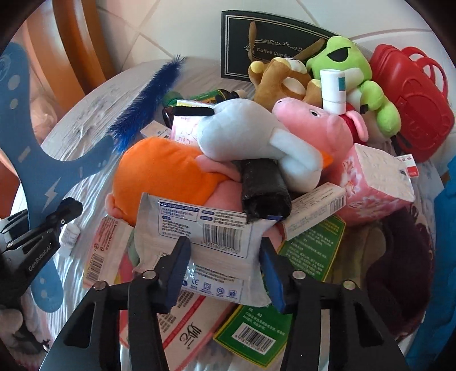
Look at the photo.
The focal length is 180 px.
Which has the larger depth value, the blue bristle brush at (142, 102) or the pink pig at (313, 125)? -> I think the blue bristle brush.
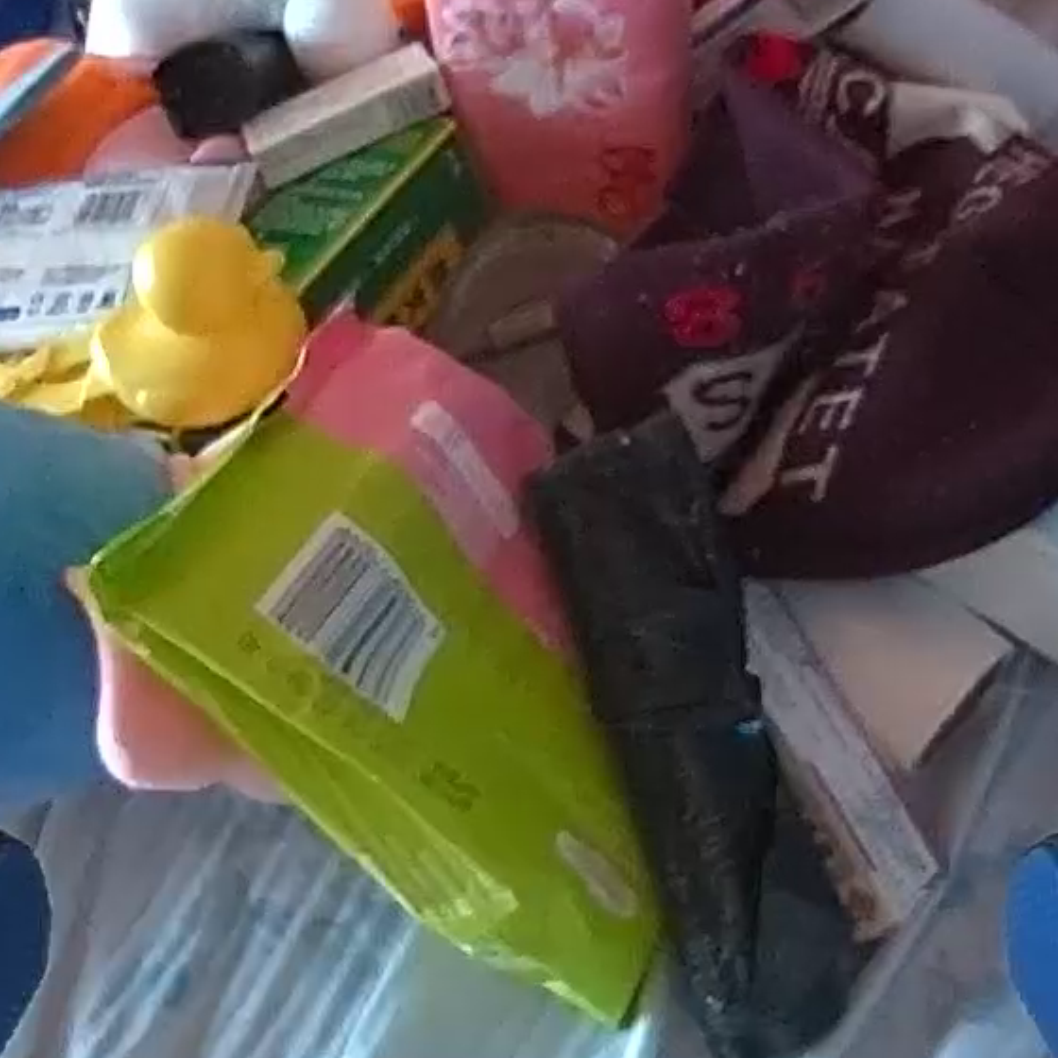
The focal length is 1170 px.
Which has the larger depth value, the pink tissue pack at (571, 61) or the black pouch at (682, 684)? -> I think the pink tissue pack.
